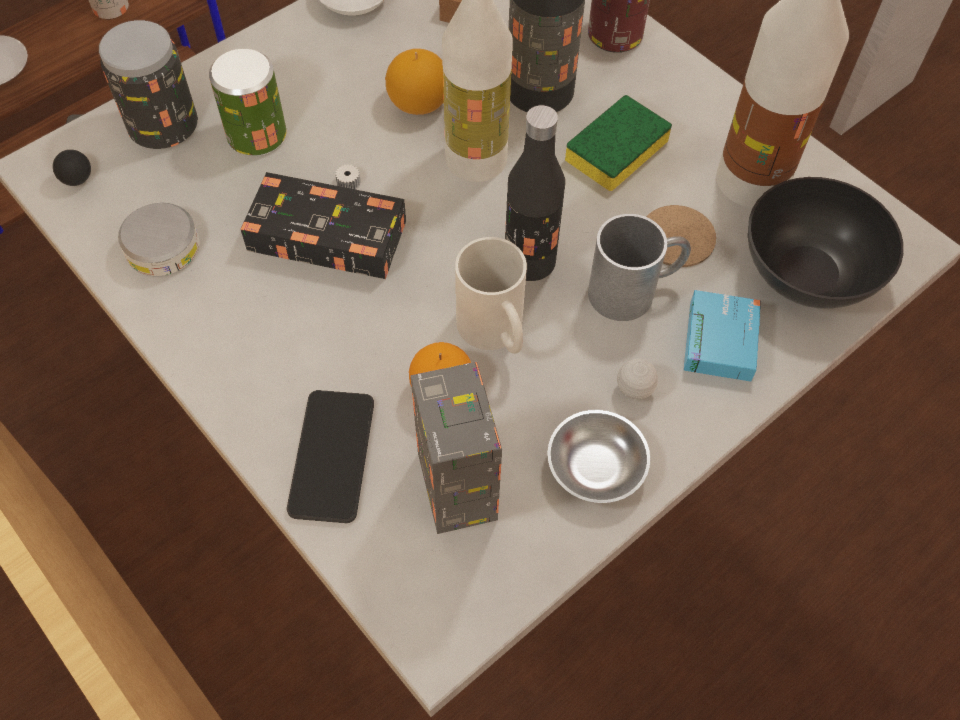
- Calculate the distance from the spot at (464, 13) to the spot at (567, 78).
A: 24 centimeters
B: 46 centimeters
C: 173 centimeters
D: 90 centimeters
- A
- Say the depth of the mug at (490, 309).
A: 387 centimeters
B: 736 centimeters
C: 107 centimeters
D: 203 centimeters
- C
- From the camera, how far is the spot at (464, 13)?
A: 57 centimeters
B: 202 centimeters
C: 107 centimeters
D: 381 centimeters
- C
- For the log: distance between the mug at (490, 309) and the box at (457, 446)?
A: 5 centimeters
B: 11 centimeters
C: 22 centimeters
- C
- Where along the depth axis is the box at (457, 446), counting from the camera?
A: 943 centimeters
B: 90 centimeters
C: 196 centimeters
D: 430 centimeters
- B
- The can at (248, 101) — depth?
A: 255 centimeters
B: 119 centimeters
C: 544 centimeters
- B
